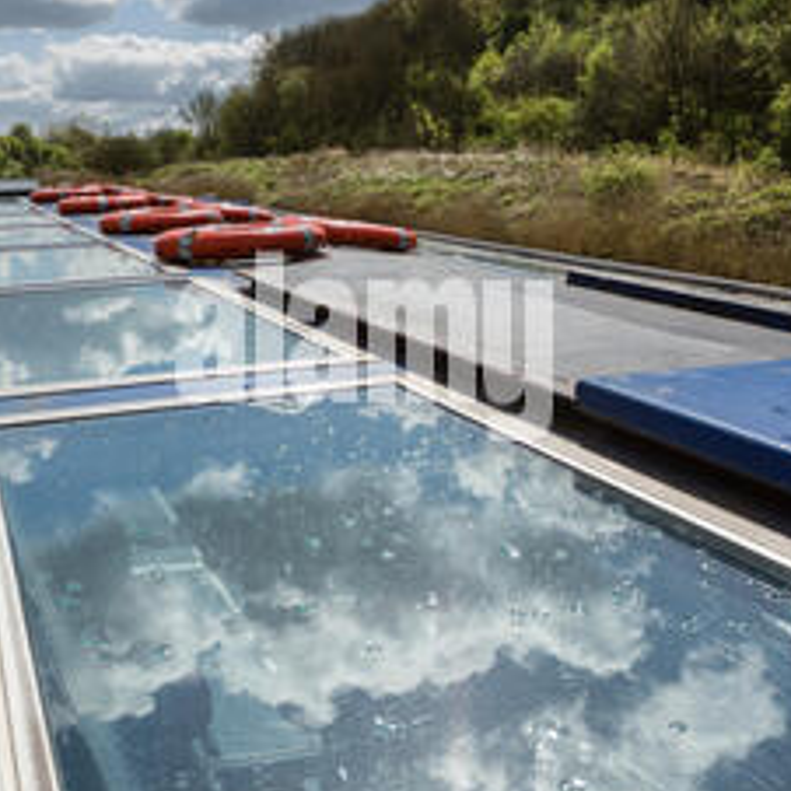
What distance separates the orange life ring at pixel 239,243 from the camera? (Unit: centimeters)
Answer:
Depth: 451 cm.
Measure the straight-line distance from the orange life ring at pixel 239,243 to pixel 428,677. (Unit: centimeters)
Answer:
Best guess: 328 cm.
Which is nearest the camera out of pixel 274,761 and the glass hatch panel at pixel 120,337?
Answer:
Pixel 274,761 is in front.
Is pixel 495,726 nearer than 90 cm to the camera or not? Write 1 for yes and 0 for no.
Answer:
0
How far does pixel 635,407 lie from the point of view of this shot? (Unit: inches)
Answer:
It's roughly 85 in from the lens.
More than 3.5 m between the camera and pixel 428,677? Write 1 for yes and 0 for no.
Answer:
0
